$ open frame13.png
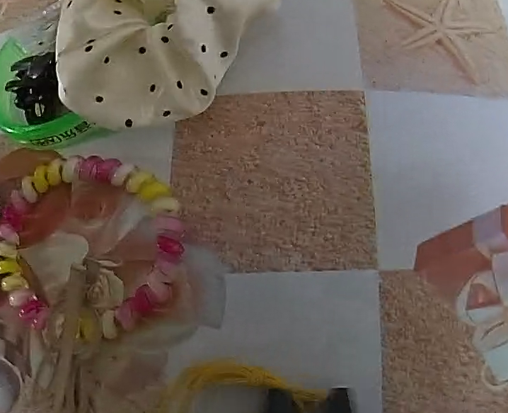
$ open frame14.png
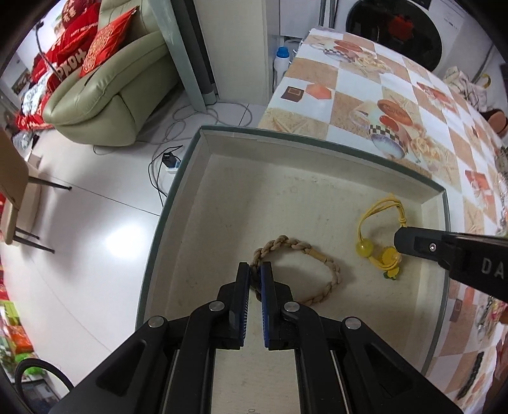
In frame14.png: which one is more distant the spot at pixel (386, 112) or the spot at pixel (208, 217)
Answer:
The spot at pixel (386, 112), it's more distant.
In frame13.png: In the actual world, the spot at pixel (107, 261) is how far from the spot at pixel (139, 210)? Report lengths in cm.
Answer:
Roughly 2.0 centimetres in a straight line.
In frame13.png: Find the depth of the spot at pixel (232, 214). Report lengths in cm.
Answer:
I'd say 13.8 centimetres.
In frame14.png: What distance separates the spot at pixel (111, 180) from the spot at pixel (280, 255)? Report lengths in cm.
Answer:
It's about 107.5 centimetres.
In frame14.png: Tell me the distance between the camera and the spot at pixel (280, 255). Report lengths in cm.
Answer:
Looks like 15.5 centimetres.
